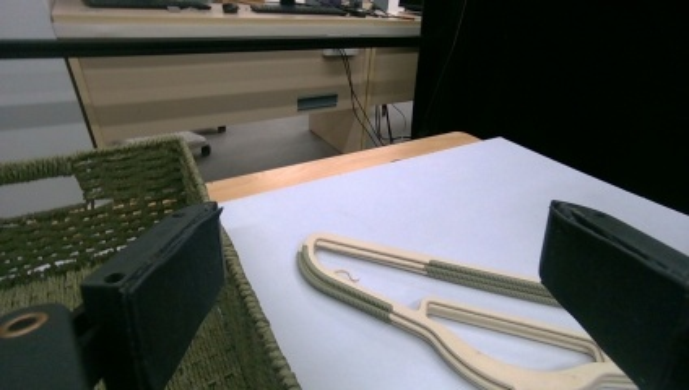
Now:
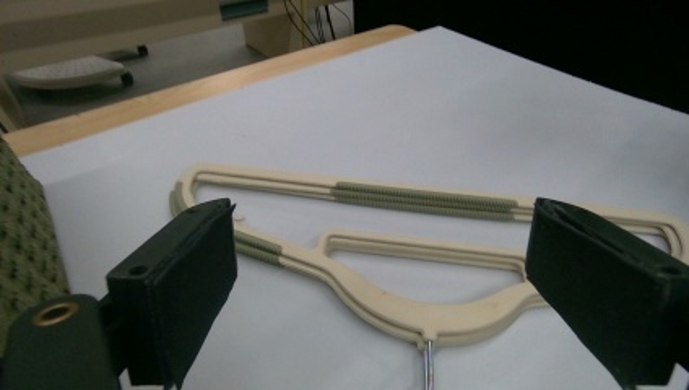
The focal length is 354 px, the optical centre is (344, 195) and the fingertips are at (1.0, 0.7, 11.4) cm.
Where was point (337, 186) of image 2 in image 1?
[429, 263]
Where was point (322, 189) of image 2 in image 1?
[417, 264]
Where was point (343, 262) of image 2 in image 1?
[441, 324]
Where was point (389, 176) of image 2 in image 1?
[470, 260]
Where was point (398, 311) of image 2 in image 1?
[492, 369]
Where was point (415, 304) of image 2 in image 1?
[505, 366]
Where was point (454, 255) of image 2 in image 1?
[533, 332]
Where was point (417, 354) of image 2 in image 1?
out of view
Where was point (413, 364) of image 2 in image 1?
out of view
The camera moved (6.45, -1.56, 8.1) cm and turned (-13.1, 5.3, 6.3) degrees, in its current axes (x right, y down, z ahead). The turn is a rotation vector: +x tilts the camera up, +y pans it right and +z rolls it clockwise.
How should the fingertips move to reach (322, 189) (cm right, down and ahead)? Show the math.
Match in image 1: (417, 264)
Lens distortion: small
With the camera's turn undone = (417, 264) rotated by (13.1, -5.3, -6.3) degrees = (385, 176)
Disparity in x = 385 − 322 = 63 px
Pixels from centre = 385 − 344 = 41 px
Depth = (focal length × move right − pixels from centre × move ahead) ÷ disparity = (354 × 6.45 − 41 × 8.1) ÷ 63 = (2283.3 − 332.1) ÷ 63 = 1951.2 ÷ 63 = 31.0 cm
Right of the camera = (x − centre x) × depth ÷ focal length = (322 − 344) × 31.0 ÷ 354 = -1.9 cm
Down from the camera = (y − centre y) × depth ÷ focal length = (189 − 195) × 31.0 ÷ 354 = -0.5 cm
From the fingertips = (right, down, depth) − fingertips = (-1.9, -0.5, 31.0) − (1.0, 0.7, 11.4) = (-2.9, -1.2, 19.6) cm
Between the fingers? no
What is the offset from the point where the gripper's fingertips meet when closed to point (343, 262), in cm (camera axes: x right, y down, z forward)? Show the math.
Match in image 1: (441, 324)
Lens distortion: small
With the camera's turn undone = (441, 324) rotated by (13.1, -5.3, -6.3) degrees = (411, 228)
Disparity in x = 411 − 343 = 68 px
Pixels from centre = 411 − 344 = 67 px
Depth = (focal length × move right − pixels from centre × move ahead) ÷ disparity = (354 × 6.45 − 67 × 8.1) ÷ 68 = (2283.3 − 542.7) ÷ 68 = 1740.6 ÷ 68 = 25.6 cm
Right of the camera = (x − centre x) × depth ÷ focal length = (343 − 344) × 25.6 ÷ 354 = -0.1 cm
Down from the camera = (y − centre y) × depth ÷ focal length = (262 − 195) × 25.6 ÷ 354 = 4.8 cm
From the fingertips = (right, down, depth) − fingertips = (-0.1, 4.8, 25.6) − (1.0, 0.7, 11.4) = (-1.1, 4.1, 14.2) cm
Between the fingers? no
